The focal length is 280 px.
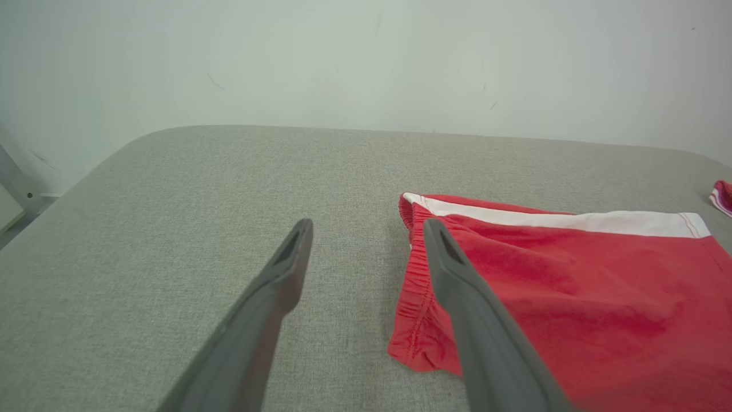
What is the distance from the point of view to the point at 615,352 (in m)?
0.155

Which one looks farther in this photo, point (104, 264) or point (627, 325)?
point (104, 264)

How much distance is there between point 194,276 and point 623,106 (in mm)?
834

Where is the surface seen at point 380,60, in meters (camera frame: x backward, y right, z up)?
(-0.515, 0.031, 0.254)

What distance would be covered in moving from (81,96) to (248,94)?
34.2 cm

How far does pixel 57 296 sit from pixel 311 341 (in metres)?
0.189

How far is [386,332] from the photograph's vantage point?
0.587 ft

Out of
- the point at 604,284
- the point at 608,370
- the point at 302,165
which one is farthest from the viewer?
the point at 302,165

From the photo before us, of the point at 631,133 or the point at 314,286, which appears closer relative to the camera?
the point at 314,286

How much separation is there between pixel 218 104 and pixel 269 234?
0.440 meters

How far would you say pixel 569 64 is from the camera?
0.531 meters

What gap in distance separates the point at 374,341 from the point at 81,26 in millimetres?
701

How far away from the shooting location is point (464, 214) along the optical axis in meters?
0.209

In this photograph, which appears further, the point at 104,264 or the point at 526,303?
the point at 104,264

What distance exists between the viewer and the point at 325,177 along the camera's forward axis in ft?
0.978

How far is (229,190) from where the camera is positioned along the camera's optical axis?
27.7cm

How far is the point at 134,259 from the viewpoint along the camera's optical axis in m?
0.213

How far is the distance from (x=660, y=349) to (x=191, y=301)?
11.73 inches

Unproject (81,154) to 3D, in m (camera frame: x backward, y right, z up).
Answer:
(-0.606, -0.640, 0.096)

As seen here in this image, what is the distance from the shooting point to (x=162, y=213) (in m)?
0.253

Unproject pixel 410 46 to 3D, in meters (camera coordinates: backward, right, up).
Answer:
(-0.502, 0.087, 0.275)

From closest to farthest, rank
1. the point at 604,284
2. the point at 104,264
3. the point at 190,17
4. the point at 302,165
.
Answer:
the point at 604,284
the point at 104,264
the point at 302,165
the point at 190,17

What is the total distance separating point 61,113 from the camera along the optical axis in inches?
21.60
